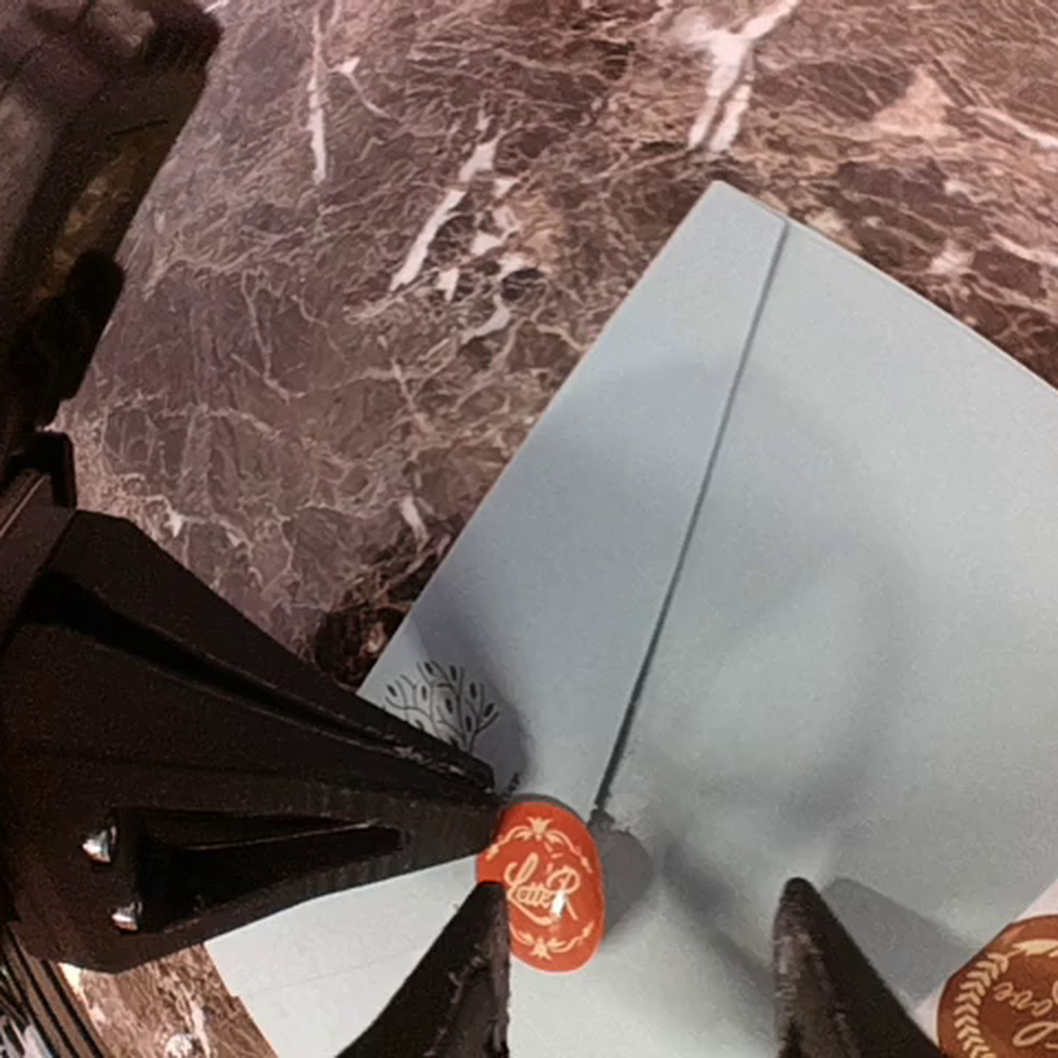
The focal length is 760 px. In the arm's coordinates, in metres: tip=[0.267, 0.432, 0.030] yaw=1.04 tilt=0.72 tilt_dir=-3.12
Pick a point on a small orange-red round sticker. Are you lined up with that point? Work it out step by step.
Small orange-red round sticker: at (543, 860)
Spot straight below the gripper: (688, 879)
Offset right in the picture ≈ -0.020 m
Offset up in the picture ≈ 0.003 m
Picture right, in the arm's axes = (cos(yaw), sin(yaw)) = (cos(1.04), sin(1.04)) = (0.506, 0.862)
Picture up, in the arm's axes = (-sin(yaw), cos(yaw)) = (-0.862, 0.506)
Move = offset right * picture right + offset up * picture up = -0.020 * (0.506, 0.862) + 0.003 * (-0.862, 0.506) = (-0.013, -0.016) m
Goal = tip + move = (0.267, 0.432) + (-0.013, -0.016) = (0.254, 0.416) m
Distance to move = sqrt((-0.013)^2 + (-0.016)^2) = 0.021 m
Lined up (within 0.02 m)? 0.021 >= 0.02, so no
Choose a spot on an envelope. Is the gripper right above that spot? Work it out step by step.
Envelope: at (814, 596)
Spot straight below the gripper: (688, 879)
Offset right in the picture ≈ 0.020 m
Offset up in the picture ≈ 0.044 m
Picture right, in the arm's axes = (cos(yaw), sin(yaw)) = (cos(1.04), sin(1.04)) = (0.506, 0.862)
Picture up, in the arm's axes = (-sin(yaw), cos(yaw)) = (-0.862, 0.506)
Move = offset right * picture right + offset up * picture up = 0.020 * (0.506, 0.862) + 0.044 * (-0.862, 0.506) = (-0.028, 0.040) m
Goal = tip + move = (0.267, 0.432) + (-0.028, 0.040) = (0.239, 0.472) m
Distance to move = sqrt((-0.028)^2 + 0.040^2) = 0.049 m
Lined up (within 0.02 m)? 0.049 >= 0.02, so no
